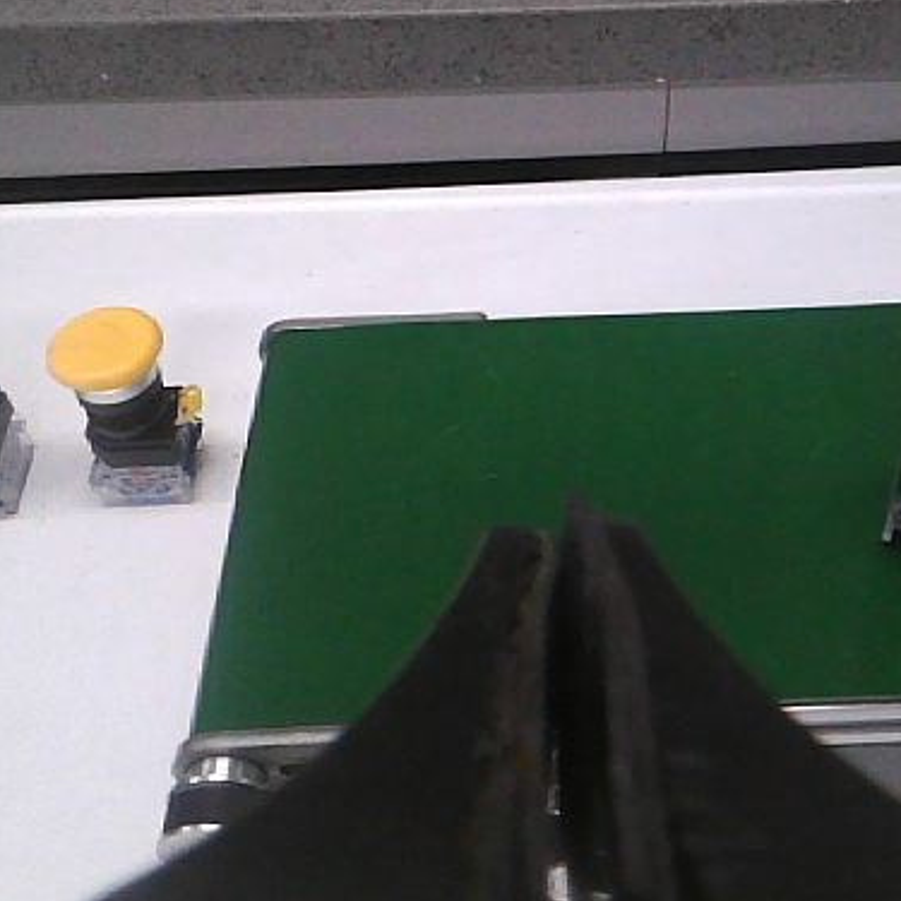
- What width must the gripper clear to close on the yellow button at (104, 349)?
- Somewhere near 3.6cm.
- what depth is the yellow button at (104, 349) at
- Roughly 40.1cm.
